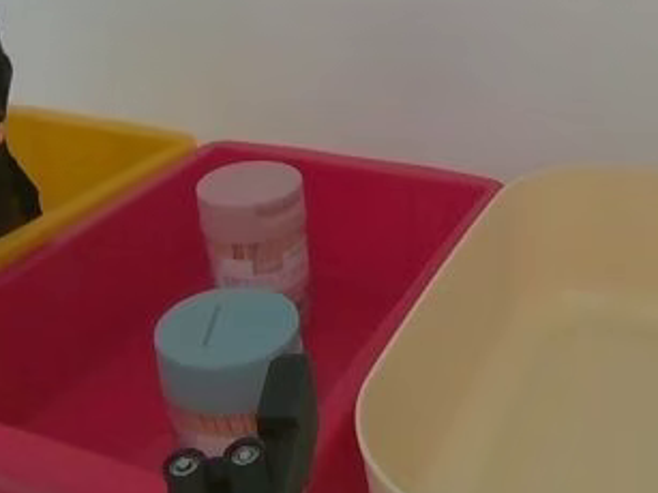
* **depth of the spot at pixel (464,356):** 0.37 m
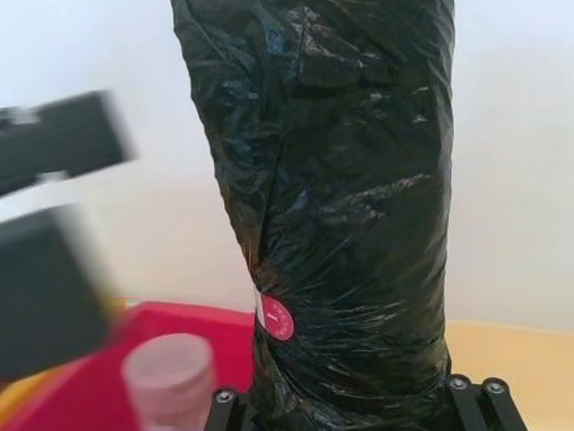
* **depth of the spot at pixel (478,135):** 0.36 m
